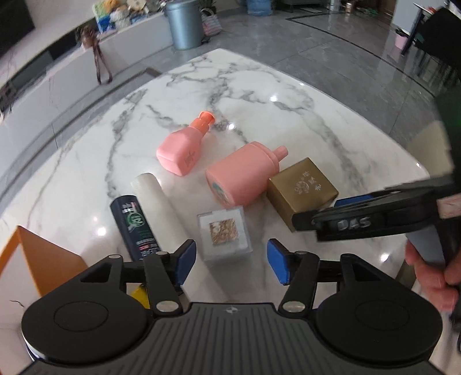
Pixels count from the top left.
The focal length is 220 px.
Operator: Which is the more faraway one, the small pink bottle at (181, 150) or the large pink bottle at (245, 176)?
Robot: small pink bottle
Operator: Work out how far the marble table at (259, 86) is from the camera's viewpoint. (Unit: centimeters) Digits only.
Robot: 37.1
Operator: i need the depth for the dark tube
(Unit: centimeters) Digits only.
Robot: 21.5
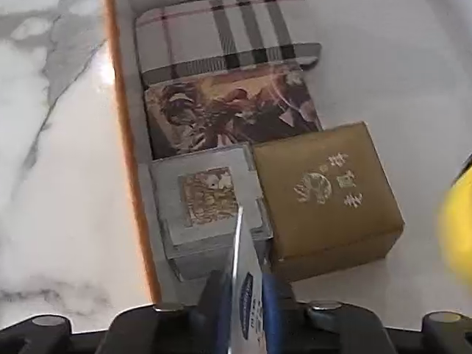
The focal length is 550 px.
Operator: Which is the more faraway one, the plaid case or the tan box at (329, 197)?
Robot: plaid case
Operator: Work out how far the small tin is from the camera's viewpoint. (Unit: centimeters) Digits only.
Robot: 23.1
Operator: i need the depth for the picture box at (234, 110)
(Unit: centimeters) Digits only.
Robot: 28.1
